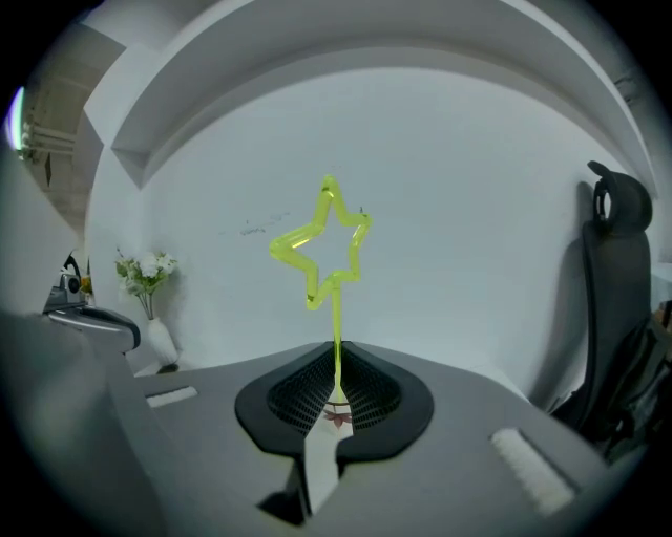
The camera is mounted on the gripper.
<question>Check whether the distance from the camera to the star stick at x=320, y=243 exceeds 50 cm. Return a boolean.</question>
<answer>false</answer>
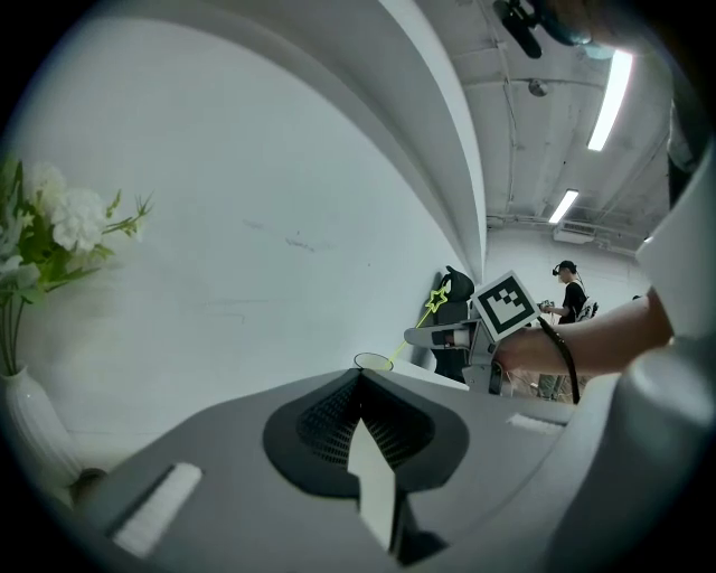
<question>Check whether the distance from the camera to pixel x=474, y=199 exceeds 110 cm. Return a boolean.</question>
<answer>false</answer>
